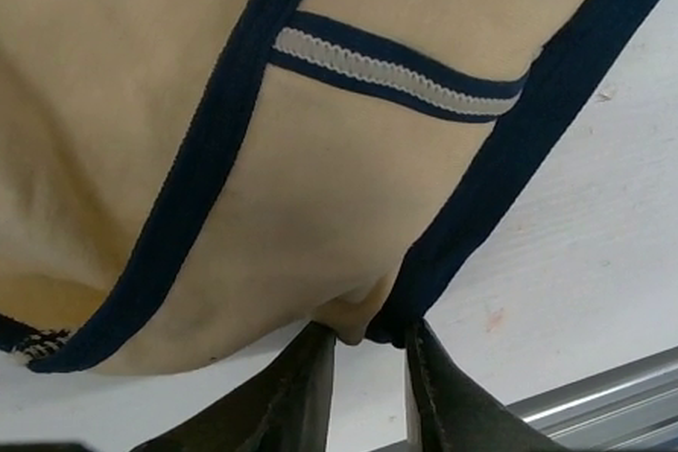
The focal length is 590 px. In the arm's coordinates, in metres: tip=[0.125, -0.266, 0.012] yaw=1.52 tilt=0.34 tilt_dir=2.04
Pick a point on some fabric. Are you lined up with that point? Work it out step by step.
Fabric: at (145, 189)
Spot straight below the gripper: (370, 326)
Offset right in the picture ≈ -0.042 m
Offset up in the picture ≈ 0.049 m
Picture right, in the arm's axes = (cos(yaw), sin(yaw)) = (cos(1.52), sin(1.52)) = (0.051, 0.999)
Picture up, in the arm's axes = (-sin(yaw), cos(yaw)) = (-0.999, 0.051)
Move = offset right × picture right + offset up × picture up = -0.042 × (0.051, 0.999) + 0.049 × (-0.999, 0.051) = (-0.051, -0.039) m
Target = tip + move = (0.125, -0.266) + (-0.051, -0.039) = (0.074, -0.305) m
Length of the move = √((-0.051)² + (-0.039)²) = 0.064 m
Lined up (within 0.02 m)? 0.064 ≥ 0.02, so no
